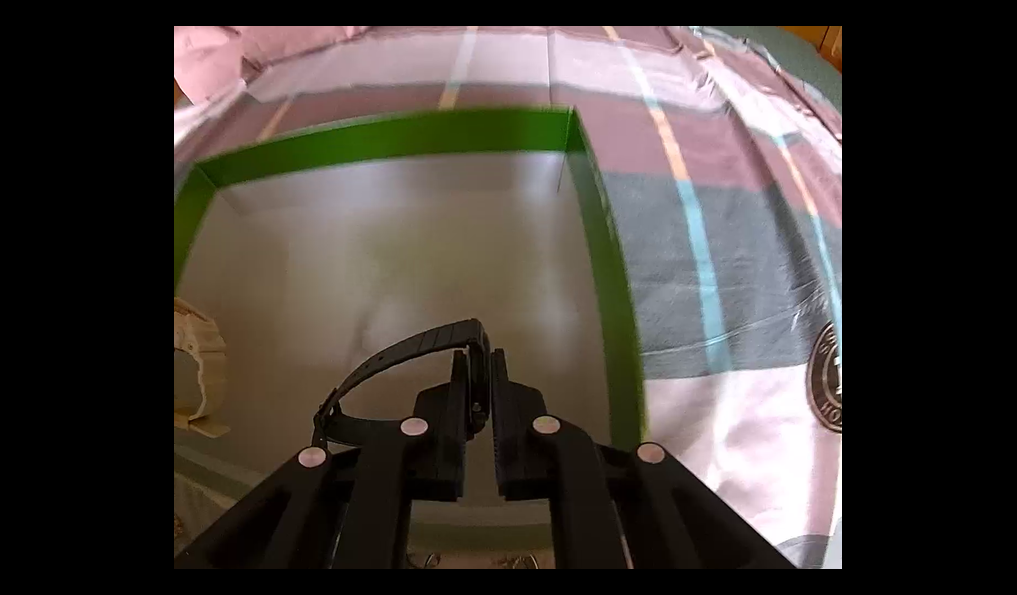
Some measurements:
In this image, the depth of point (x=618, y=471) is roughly 6.7 centimetres.
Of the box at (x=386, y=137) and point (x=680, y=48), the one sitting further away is point (x=680, y=48).
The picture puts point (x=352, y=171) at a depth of 19.5 centimetres.
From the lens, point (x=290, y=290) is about 19.5 centimetres away.
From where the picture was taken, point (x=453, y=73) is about 30.2 centimetres away.
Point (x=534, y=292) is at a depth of 20.0 centimetres.
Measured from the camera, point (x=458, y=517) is 14.7 centimetres away.
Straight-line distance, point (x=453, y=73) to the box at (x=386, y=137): 19.3 centimetres.
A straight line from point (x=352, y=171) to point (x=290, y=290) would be 9.1 centimetres long.
